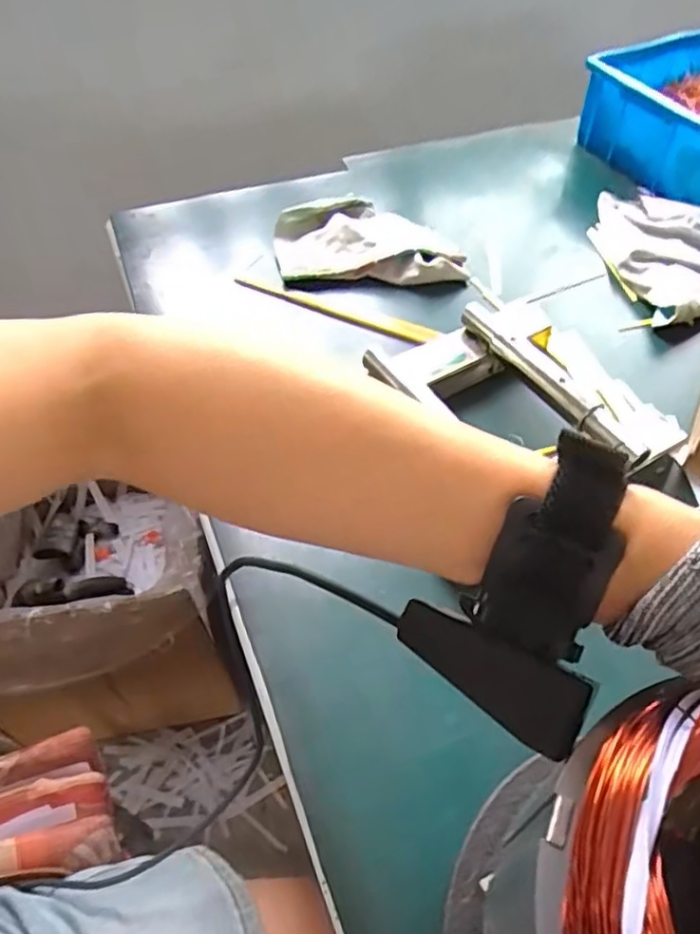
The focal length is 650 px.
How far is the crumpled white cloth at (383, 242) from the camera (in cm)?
61.4
